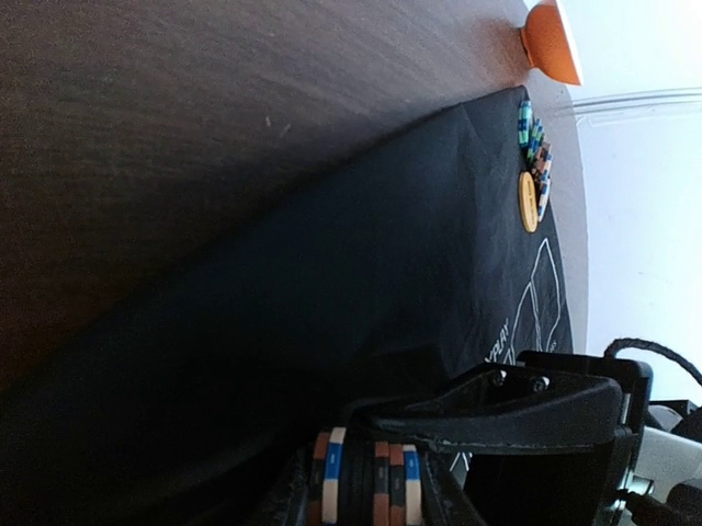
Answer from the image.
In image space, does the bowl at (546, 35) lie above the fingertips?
yes
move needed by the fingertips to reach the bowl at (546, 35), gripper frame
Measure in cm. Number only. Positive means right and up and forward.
+19.2, +19.0, +32.3
